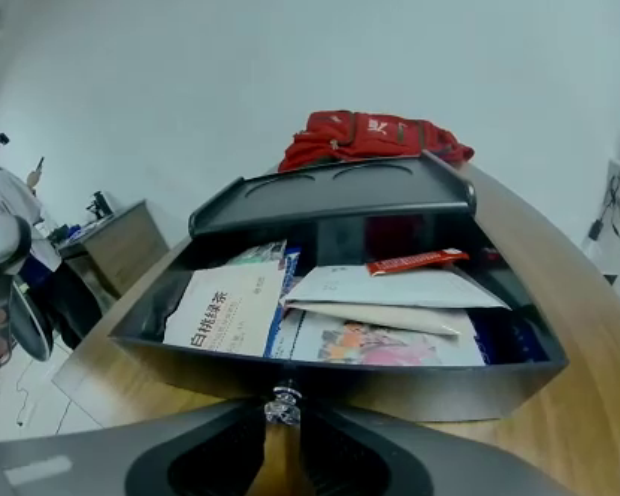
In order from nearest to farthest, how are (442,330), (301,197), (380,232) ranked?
1. (442,330)
2. (380,232)
3. (301,197)

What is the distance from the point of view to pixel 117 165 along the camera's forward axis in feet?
3.474

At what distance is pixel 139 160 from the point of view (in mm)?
1033

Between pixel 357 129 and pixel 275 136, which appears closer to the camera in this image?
pixel 357 129

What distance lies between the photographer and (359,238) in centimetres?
18.4

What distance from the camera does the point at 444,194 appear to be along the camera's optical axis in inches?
6.99

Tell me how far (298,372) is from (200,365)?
55mm

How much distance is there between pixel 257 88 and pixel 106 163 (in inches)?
40.75

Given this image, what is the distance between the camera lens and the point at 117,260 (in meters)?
0.964

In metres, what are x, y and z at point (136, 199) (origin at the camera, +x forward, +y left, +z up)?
(1.169, 1.038, 0.342)

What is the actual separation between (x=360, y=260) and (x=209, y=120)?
40.35 inches

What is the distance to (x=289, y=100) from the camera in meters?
0.831

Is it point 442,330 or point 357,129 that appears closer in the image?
point 442,330

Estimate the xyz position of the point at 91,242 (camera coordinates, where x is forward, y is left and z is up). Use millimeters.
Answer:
(834, 1058, 79)

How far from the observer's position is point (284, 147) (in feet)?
3.047

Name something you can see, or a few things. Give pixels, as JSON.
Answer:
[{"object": "small knob", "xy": [284, 404]}]

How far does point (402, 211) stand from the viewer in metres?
0.167

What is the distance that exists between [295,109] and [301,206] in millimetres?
827
